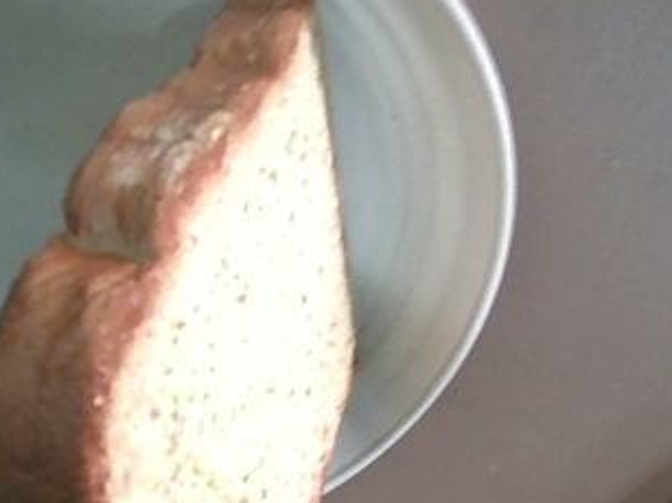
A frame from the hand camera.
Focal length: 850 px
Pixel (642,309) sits 29.7 centimetres from the camera.
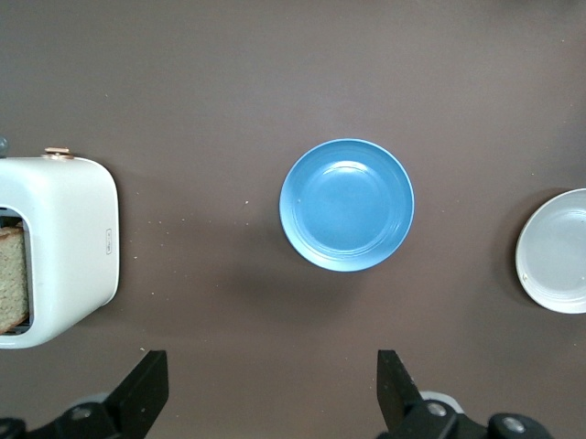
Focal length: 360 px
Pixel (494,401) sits 60.4 centimetres from the camera.
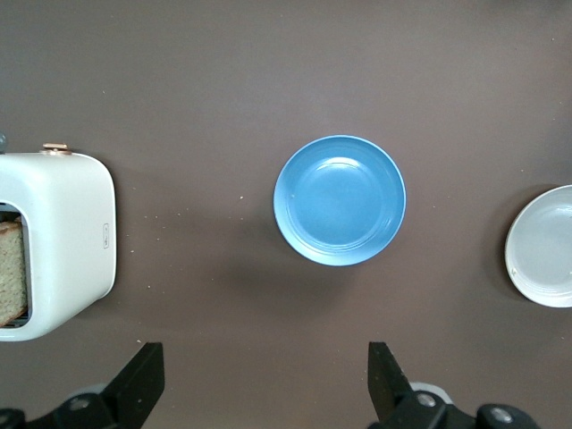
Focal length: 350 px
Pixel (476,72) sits 51.3 centimetres from the camera.
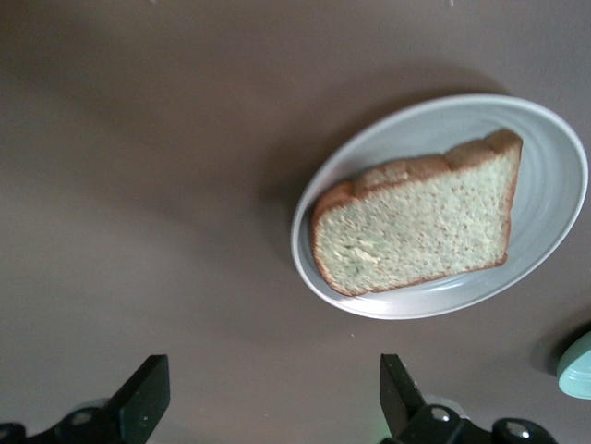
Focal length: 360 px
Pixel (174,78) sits 19.3 centimetres from the camera.
